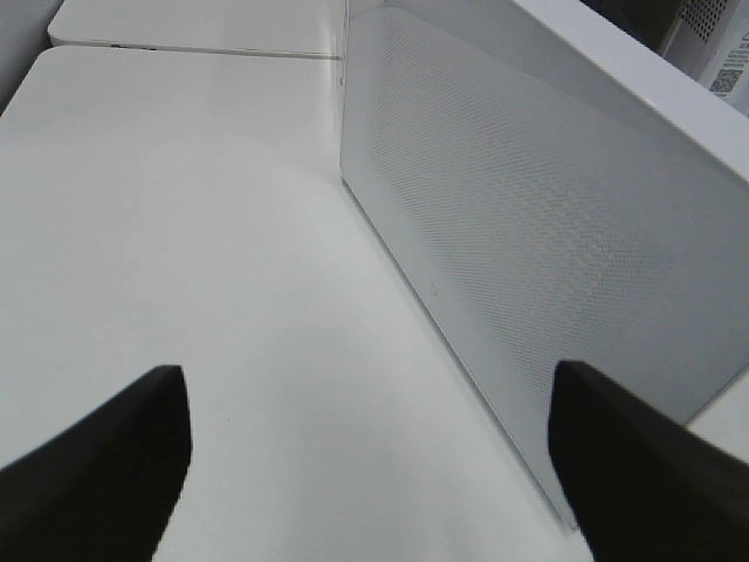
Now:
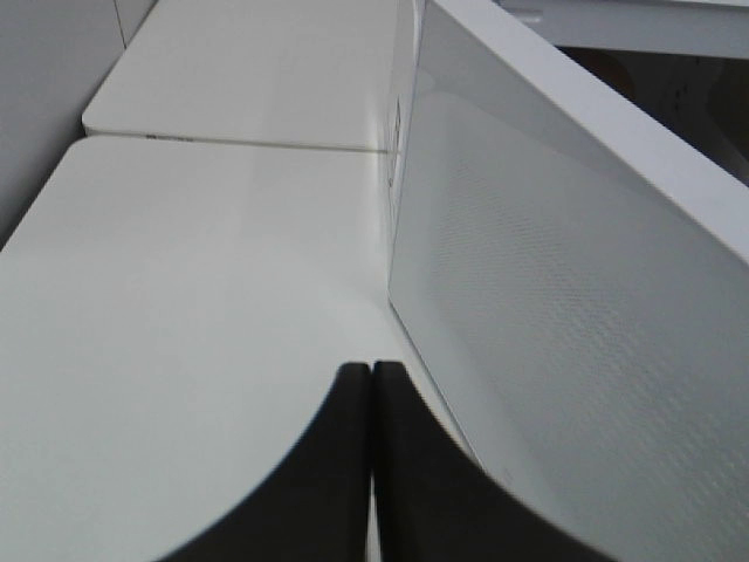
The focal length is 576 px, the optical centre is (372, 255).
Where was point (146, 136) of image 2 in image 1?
[111, 45]
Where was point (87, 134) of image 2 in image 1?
[53, 44]
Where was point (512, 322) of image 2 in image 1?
[432, 155]
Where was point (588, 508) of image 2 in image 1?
[489, 290]
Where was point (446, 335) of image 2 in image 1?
[386, 190]
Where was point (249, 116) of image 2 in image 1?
[209, 27]
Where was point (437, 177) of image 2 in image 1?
[373, 45]
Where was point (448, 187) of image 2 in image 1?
[382, 52]
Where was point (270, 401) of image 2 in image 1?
[239, 256]
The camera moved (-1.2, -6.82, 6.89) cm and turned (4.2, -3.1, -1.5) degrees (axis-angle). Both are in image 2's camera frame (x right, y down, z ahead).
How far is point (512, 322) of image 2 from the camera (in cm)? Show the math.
Match in image 1: (432, 155)
Lens distortion: small
Without the rotation = (432, 155) rotated by (-4.2, 3.1, 1.5) degrees = (465, 199)
Parallax in y = 199 - 322 = -123 px
Pixels from centre = 199 - 255 = -56 px
Depth = (focal length * move down - pixels from centre * move ahead) / parallax = (576 * (-6.82) - (-56) * 6.89) / (-123) = (-3928.32 - (-385.84)) / (-123) = -3542.48 / (-123) = 28.8 cm
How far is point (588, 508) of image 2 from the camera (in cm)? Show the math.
Match in image 1: (489, 290)
Lens distortion: small
Without the rotation = (489, 290) rotated by (-4.2, 3.1, 1.5) degrees = (521, 337)
Parallax in y = 337 - 508 = -171 px
Pixels from centre = 337 - 255 = 82 px
Depth = (focal length * move down - pixels from centre * move ahead) / parallax = (576 * (-6.82) - 82 * 6.89) / (-171) = (-3928.32 - 564.98) / (-171) = -4493.3 / (-171) = 26.3 cm
